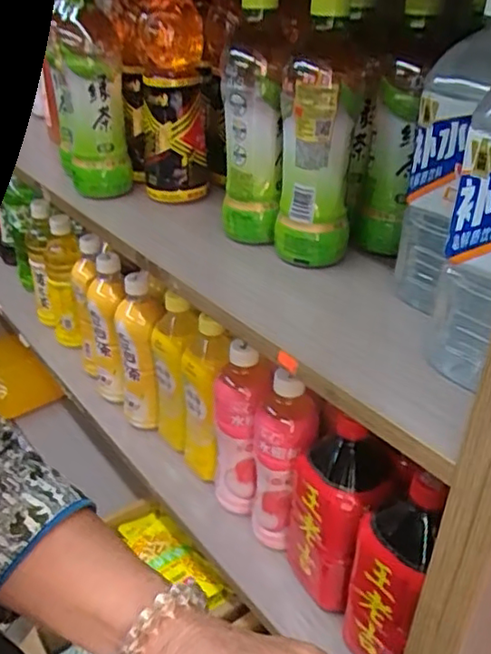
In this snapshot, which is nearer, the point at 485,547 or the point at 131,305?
the point at 485,547

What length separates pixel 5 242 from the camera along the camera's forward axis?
44.23 inches

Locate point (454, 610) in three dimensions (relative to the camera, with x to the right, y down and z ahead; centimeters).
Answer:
(12.7, 17.2, 37.8)

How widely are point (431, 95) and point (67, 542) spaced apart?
35.1 centimetres

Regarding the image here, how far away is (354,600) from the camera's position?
530 millimetres

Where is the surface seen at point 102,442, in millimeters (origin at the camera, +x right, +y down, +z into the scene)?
(-185, 150, 805)

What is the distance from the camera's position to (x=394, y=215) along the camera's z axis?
0.521 meters

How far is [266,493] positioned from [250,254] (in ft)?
0.798

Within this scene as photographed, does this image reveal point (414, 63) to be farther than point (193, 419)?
No

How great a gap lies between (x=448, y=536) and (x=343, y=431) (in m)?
0.165

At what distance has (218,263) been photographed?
0.549 meters

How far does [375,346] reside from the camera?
439mm

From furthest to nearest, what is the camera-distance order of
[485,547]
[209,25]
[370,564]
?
1. [209,25]
2. [370,564]
3. [485,547]

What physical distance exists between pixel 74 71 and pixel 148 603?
48.4 centimetres

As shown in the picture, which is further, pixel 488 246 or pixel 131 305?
pixel 131 305

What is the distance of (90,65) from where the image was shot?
1.951 ft

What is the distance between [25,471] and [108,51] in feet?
1.389

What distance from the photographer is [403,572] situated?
0.468 metres

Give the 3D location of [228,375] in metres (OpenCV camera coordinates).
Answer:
(-0.017, 0.049, 0.628)

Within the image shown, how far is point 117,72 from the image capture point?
2.048 ft

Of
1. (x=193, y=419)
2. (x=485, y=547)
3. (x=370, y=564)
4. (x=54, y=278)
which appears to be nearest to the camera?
(x=485, y=547)

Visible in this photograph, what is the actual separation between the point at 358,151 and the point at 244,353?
21.4cm

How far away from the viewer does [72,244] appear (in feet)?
2.892
